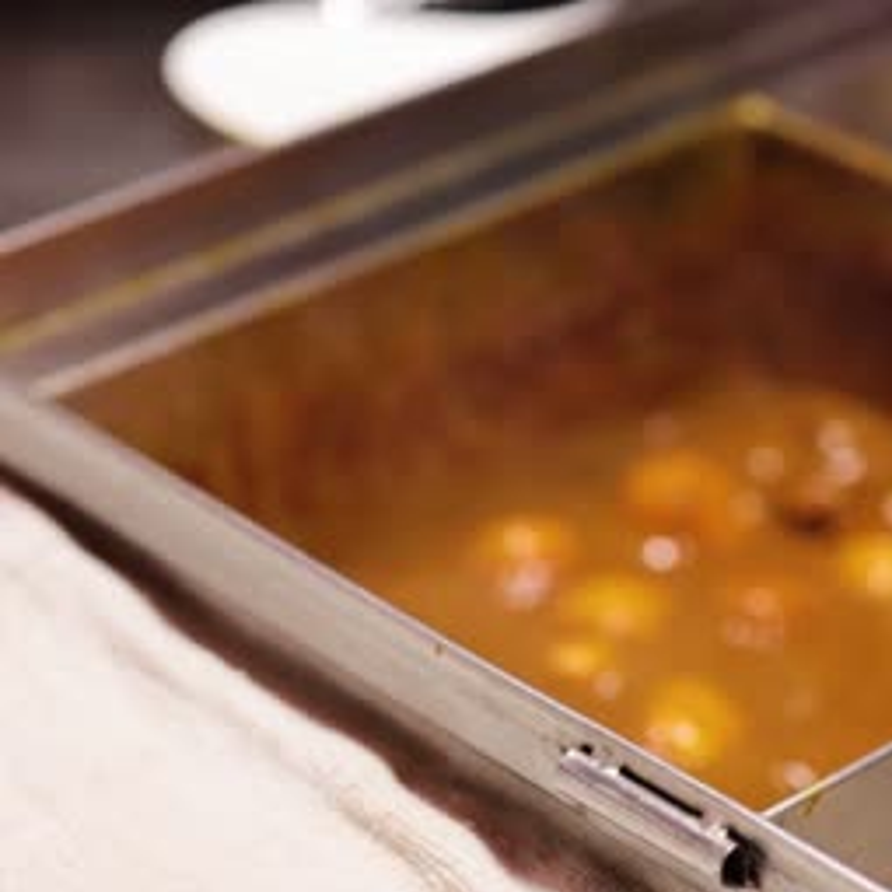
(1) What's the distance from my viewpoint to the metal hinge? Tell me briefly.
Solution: I'd say 40.6 inches.
